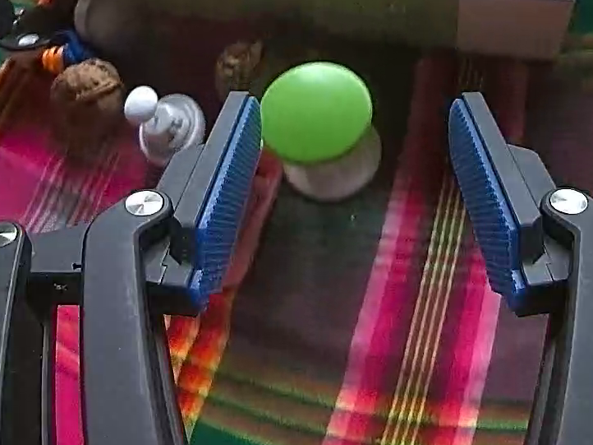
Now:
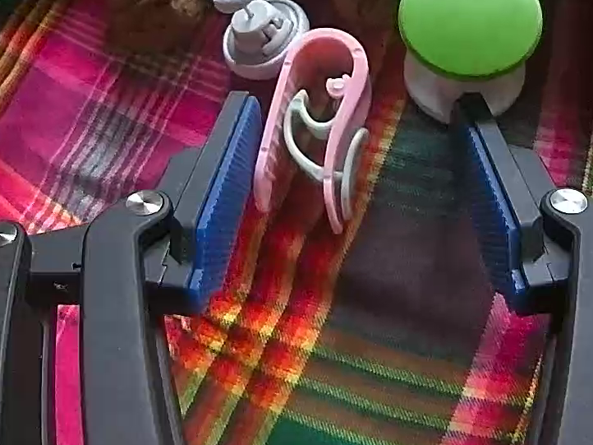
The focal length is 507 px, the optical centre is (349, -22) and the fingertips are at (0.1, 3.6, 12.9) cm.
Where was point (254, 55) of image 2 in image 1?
[162, 151]
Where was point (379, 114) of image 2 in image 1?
[262, 187]
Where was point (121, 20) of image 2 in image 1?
[61, 116]
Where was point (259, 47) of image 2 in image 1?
[165, 144]
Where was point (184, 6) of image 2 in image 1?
[108, 105]
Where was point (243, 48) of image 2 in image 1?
[154, 144]
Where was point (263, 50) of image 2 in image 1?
[169, 147]
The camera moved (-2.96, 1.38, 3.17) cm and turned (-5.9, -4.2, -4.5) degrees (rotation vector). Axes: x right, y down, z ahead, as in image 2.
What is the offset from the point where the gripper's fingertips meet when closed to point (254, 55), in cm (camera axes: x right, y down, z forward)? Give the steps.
Same point in image 1: (162, 151)
Lens distortion: too large to triangulate
Estimated depth ≈ 13.4 cm
Right of the camera = (x − centre x) × depth ÷ focal length = (254 − 349) × 13.4 ÷ 507 = -2.5 cm
Down from the camera = (y − centre y) × depth ÷ focal length = (55 − (-22)) × 13.4 ÷ 507 = 2.0 cm
From the fingertips = (right, down, depth) − fingertips = (-2.5, 2.0, 13.4) − (0.1, 3.6, 12.9) = (-2.6, -1.6, 0.5) cm
Between the fingers? maybe
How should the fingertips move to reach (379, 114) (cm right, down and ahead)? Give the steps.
Same point in image 1: (262, 187)
Lens distortion: too large to triangulate
Estimated depth ≈ 13.2 cm
Right of the camera = (x − centre x) × depth ÷ focal length = (379 − 349) × 13.2 ÷ 507 = 0.8 cm
Down from the camera = (y − centre y) × depth ÷ focal length = (114 − (-22)) × 13.2 ÷ 507 = 3.5 cm
From the fingertips = (right, down, depth) − fingertips = (0.8, 3.5, 13.2) − (0.1, 3.6, 12.9) = (0.7, -0.1, 0.3) cm
Between the fingers? yes
